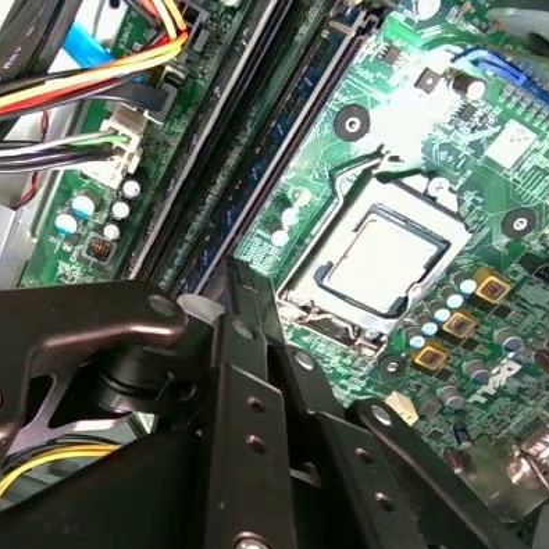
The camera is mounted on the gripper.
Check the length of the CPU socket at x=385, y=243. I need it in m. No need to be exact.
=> Around 0.07 meters, longest side.
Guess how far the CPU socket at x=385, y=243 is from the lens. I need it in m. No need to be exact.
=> Approximately 0.20 meters.
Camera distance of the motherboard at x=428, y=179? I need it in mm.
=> Roughly 191 millimeters.
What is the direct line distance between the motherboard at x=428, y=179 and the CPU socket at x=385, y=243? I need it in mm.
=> 26 millimeters or so.
